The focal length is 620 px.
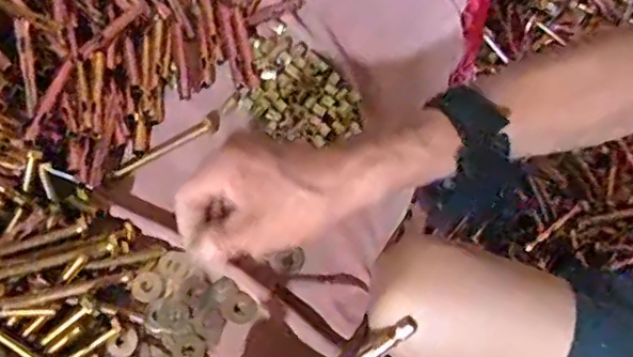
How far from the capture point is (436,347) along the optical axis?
0.471m

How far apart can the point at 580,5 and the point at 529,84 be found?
0.750 meters

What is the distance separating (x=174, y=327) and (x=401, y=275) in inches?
7.26

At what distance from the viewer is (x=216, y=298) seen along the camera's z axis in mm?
506

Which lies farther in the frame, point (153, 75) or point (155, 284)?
point (153, 75)

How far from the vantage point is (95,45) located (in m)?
0.556

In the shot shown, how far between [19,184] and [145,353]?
0.173m

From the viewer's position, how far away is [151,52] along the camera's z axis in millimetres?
590

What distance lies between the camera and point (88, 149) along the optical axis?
527 mm

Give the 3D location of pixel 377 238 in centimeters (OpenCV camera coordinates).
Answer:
(5.1, 5.1, 52.8)

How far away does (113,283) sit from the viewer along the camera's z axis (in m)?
0.496

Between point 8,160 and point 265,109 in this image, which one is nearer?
point 8,160

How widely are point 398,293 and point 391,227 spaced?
0.225 ft

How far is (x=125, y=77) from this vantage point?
0.576 m

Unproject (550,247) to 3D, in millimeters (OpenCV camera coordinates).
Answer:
(325, 96, 879)

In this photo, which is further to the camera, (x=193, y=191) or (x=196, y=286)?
(x=196, y=286)

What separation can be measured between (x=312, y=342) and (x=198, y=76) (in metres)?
0.272

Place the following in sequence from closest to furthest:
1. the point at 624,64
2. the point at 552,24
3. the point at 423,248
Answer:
the point at 624,64
the point at 423,248
the point at 552,24

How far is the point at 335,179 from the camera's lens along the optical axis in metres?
0.396

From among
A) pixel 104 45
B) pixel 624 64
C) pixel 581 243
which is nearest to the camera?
pixel 624 64

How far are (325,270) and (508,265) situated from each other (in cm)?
14.5

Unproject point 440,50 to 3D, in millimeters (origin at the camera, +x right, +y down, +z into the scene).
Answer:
(123, -127, 627)

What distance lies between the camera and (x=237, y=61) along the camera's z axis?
592mm
